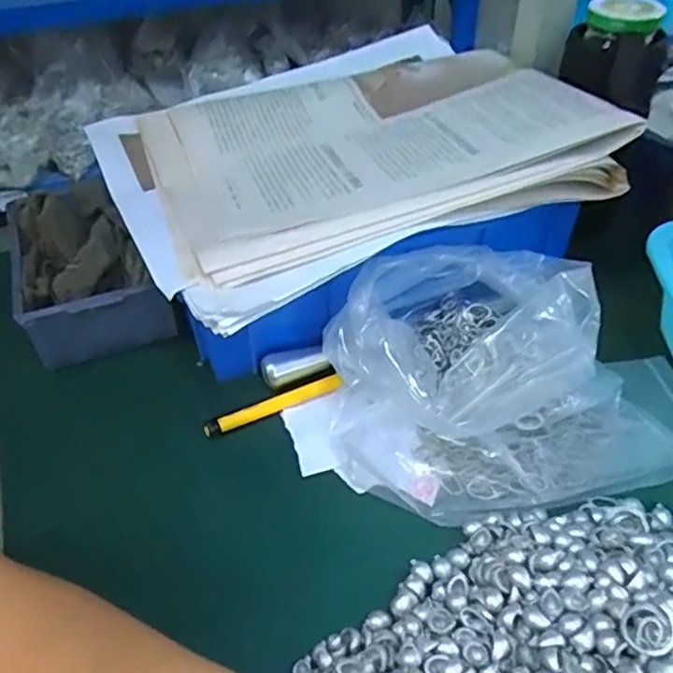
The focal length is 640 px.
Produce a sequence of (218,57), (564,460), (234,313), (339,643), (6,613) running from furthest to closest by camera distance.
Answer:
(218,57), (564,460), (234,313), (339,643), (6,613)

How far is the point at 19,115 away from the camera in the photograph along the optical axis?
243.1 centimetres

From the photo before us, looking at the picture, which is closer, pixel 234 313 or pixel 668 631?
pixel 668 631

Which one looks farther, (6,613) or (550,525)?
(550,525)

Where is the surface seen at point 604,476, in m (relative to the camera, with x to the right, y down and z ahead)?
(0.150, 0.078, 0.358)

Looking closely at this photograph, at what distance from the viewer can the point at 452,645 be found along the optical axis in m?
0.286

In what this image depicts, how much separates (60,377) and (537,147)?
34.5 centimetres

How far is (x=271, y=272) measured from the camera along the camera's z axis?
34.3 cm

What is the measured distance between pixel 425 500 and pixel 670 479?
138mm

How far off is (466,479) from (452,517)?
0.025 m

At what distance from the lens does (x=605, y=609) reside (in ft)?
0.937

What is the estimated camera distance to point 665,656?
0.866 ft

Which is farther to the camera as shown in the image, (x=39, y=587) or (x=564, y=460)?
(x=564, y=460)

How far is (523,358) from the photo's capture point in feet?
1.107

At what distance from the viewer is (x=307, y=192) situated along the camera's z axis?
0.372 m

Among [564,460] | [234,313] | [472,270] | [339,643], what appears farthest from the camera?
[472,270]

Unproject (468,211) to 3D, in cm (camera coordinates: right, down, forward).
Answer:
(7.6, -7.2, 36.6)

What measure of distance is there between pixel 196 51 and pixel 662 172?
1.638 metres

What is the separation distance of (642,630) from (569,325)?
0.146 metres

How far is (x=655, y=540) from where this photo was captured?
0.315m

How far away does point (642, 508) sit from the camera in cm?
34.3

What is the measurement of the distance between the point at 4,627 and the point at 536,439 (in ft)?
0.898

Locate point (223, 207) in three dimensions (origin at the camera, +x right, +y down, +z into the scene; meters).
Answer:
(-0.065, -0.075, 0.370)
